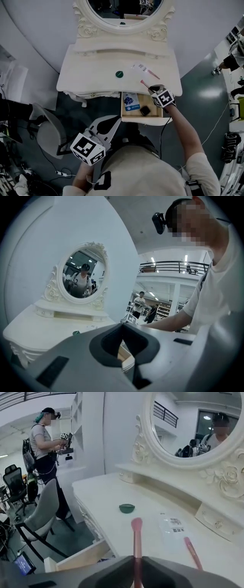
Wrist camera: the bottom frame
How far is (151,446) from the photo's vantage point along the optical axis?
19.35 inches

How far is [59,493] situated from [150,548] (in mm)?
1337

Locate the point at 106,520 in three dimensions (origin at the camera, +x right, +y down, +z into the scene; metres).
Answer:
(-0.052, 0.092, 0.274)

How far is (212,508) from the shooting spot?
18.8cm

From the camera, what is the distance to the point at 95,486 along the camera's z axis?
54.2 cm

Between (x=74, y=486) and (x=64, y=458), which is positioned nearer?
(x=74, y=486)

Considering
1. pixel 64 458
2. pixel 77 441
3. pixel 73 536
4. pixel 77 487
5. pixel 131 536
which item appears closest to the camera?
pixel 131 536

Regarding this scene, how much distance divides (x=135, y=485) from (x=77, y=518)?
1.127 meters

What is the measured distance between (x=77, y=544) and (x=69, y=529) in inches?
13.79

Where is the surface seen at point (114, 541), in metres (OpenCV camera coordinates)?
(-0.024, 0.125, 0.200)

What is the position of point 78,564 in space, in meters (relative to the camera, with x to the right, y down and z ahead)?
(-0.157, 0.231, 0.223)

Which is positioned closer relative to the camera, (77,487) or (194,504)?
(194,504)

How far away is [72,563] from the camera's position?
0.212 metres

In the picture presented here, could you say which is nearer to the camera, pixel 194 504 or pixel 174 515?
pixel 174 515

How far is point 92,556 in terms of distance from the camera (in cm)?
25.2

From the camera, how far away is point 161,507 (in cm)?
32.5

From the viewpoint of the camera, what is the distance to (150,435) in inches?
19.02

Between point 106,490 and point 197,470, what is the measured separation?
0.445 m

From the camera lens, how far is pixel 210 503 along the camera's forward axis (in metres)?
0.198

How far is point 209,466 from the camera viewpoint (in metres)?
0.264

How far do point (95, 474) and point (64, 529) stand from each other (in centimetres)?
90.5

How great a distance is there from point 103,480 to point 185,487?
0.503m

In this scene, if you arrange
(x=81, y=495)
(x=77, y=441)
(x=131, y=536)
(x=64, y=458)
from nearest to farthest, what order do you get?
(x=131, y=536), (x=81, y=495), (x=77, y=441), (x=64, y=458)
